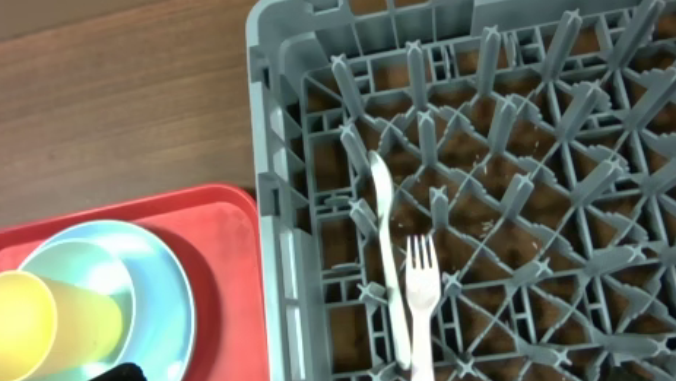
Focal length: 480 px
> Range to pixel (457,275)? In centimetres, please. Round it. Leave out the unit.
34
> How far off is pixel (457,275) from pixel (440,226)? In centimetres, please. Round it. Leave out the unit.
4
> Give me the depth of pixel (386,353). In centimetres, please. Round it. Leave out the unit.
34
